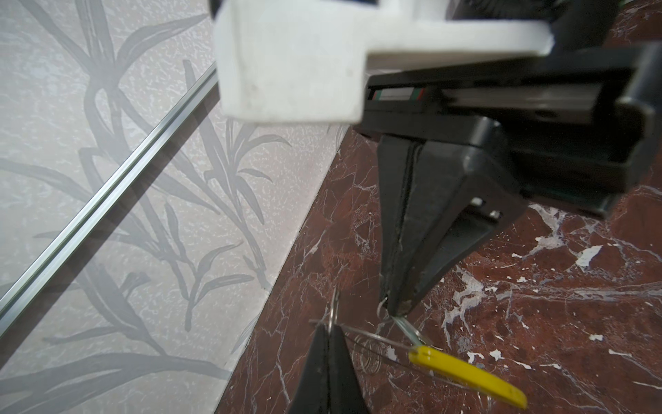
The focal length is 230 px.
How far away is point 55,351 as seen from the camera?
395mm

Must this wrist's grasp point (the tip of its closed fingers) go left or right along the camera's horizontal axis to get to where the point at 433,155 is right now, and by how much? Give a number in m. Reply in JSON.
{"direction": "right", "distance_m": 0.039}

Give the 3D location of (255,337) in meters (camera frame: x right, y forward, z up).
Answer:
(-0.175, 0.542, -0.286)

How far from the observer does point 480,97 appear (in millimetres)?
82

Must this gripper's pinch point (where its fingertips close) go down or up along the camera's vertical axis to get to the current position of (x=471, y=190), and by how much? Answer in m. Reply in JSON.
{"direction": "up", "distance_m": 0.056}

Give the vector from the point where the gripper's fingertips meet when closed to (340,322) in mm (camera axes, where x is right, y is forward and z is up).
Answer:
(19, 309, -138)

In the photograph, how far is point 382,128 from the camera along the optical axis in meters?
0.11

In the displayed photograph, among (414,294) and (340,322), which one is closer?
(414,294)

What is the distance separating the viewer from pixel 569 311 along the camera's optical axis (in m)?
0.23

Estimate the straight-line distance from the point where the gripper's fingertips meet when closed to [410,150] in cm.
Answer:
7.9

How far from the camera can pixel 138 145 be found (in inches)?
18.91

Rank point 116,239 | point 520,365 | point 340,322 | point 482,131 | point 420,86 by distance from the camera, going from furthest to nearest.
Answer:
point 116,239, point 340,322, point 520,365, point 420,86, point 482,131

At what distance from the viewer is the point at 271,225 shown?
0.66 m

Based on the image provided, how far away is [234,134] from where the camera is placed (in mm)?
609

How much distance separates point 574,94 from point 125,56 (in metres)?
0.69

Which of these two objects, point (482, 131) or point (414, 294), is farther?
point (414, 294)

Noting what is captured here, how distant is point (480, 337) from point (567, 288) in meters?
0.10

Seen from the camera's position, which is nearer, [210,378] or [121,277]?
[121,277]

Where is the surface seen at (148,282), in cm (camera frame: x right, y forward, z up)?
(-37.6, 47.9, -14.7)

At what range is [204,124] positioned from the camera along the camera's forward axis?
0.56m

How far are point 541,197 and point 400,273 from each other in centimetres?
6.6

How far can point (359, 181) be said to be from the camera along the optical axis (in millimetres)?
594

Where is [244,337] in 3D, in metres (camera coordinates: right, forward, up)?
(-0.216, 0.588, -0.311)

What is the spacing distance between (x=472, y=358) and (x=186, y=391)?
1.896ft

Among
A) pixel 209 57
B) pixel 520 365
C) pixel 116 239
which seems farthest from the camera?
pixel 209 57

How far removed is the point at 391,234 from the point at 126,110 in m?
0.61

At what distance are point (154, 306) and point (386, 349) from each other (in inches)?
18.57
